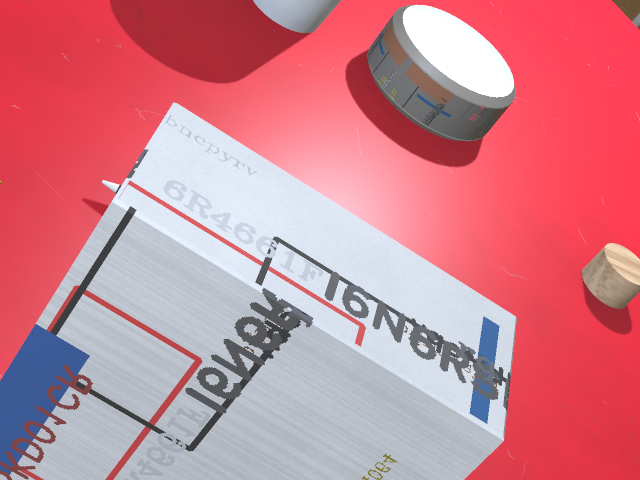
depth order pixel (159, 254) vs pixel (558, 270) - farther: Pixel (558, 270)
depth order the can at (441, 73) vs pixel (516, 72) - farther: Pixel (516, 72)
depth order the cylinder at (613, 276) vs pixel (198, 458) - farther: The cylinder at (613, 276)
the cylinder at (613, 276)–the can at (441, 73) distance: 14.4 centimeters
